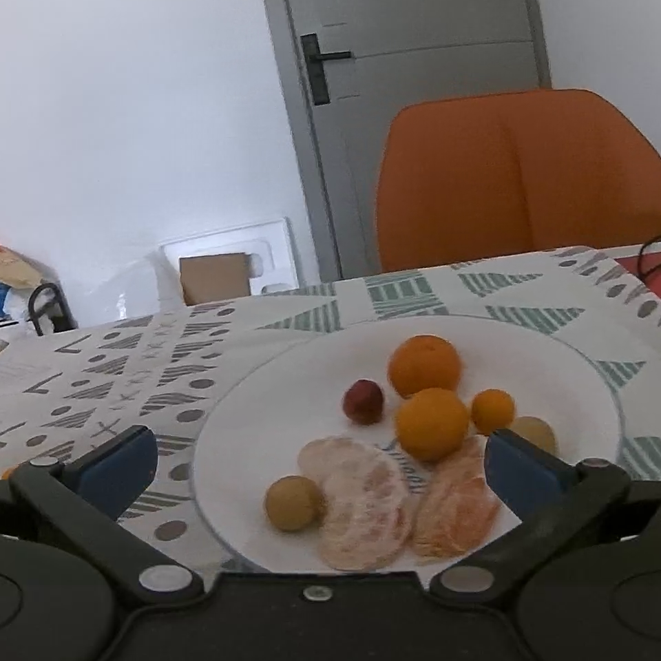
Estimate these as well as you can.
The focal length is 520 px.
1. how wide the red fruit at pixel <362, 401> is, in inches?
0.9 in.
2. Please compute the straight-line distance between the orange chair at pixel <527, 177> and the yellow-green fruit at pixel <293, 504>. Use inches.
26.3 in.
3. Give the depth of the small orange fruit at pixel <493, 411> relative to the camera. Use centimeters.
25.0 cm.
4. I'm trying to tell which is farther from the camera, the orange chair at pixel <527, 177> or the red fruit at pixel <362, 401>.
The orange chair.
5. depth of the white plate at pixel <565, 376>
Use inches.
9.7 in.
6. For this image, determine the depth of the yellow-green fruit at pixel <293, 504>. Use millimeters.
221 mm.
